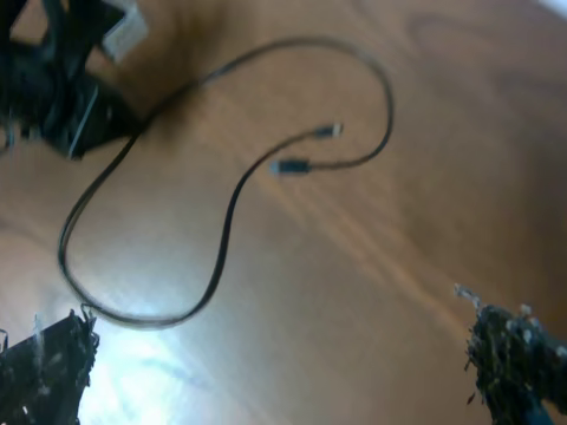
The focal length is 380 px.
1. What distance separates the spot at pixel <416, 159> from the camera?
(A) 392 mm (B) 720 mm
A
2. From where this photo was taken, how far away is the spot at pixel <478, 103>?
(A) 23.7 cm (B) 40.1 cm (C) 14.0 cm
B
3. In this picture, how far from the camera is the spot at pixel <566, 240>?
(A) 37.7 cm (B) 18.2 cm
A
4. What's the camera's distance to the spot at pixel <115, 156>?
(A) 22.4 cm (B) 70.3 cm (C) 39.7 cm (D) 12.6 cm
C
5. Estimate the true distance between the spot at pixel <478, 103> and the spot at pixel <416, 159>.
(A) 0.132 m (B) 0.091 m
B
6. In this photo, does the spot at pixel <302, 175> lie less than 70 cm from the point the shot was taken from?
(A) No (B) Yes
B
